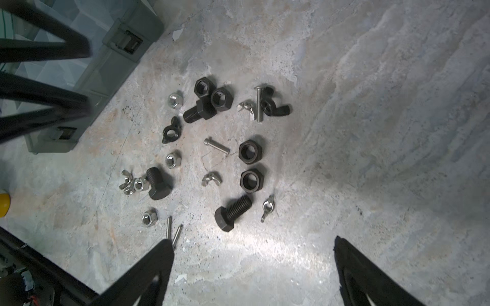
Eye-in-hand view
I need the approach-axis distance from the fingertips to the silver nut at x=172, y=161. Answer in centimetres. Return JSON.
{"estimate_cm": 14.5}
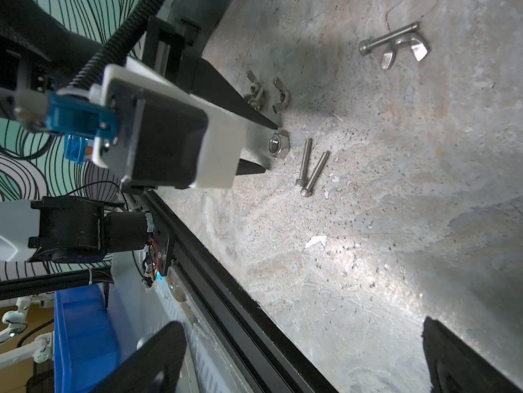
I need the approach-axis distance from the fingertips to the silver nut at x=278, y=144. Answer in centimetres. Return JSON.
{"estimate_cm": 15.3}
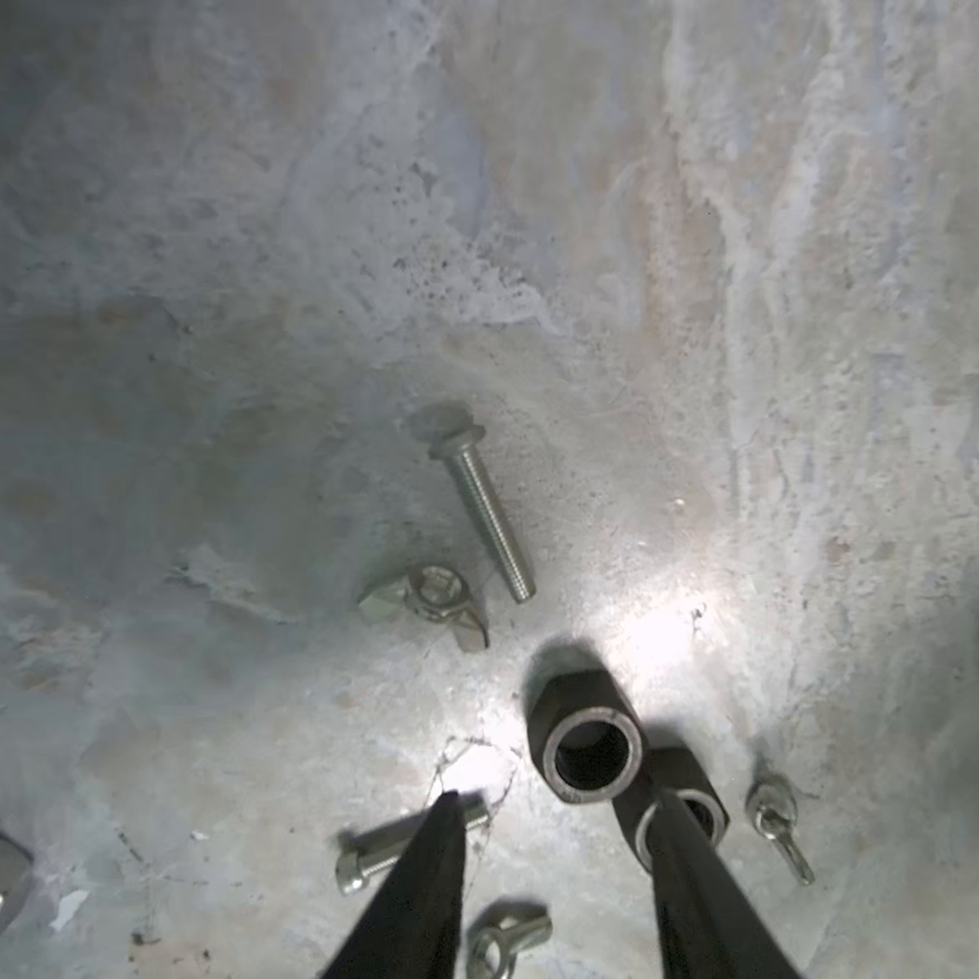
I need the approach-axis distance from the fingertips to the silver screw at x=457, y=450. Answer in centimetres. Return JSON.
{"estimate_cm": 4.1}
